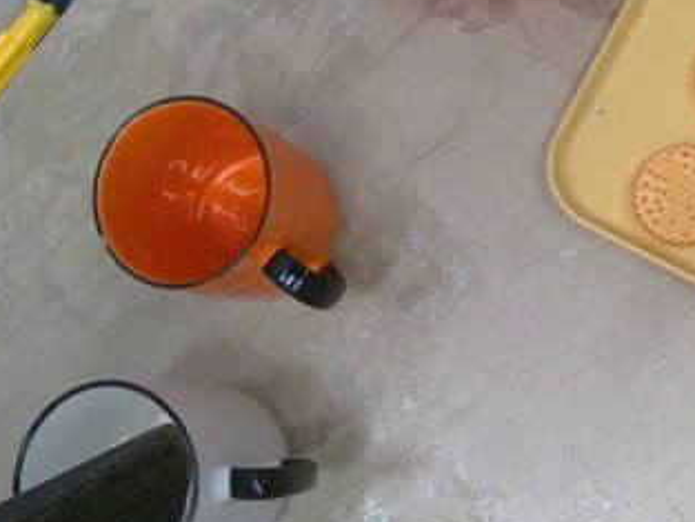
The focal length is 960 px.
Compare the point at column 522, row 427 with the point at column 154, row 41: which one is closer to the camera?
the point at column 522, row 427
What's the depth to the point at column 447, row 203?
49 centimeters
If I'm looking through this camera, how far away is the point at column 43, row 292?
57 centimeters
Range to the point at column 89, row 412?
45 centimeters
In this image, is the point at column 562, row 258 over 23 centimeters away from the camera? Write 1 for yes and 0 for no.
1
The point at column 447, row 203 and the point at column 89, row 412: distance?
19 centimeters
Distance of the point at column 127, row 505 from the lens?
13 centimeters
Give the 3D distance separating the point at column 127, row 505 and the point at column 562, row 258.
36 centimeters
